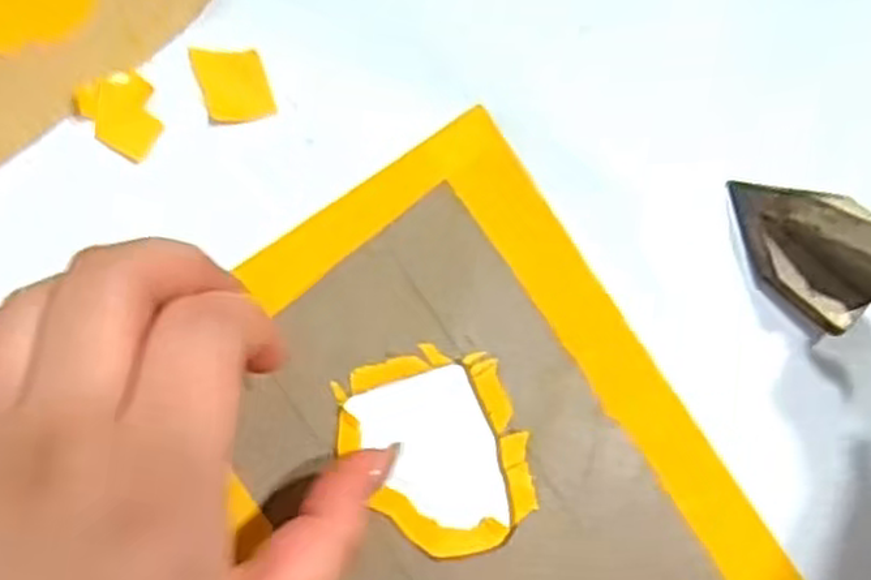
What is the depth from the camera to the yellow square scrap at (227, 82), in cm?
28.1
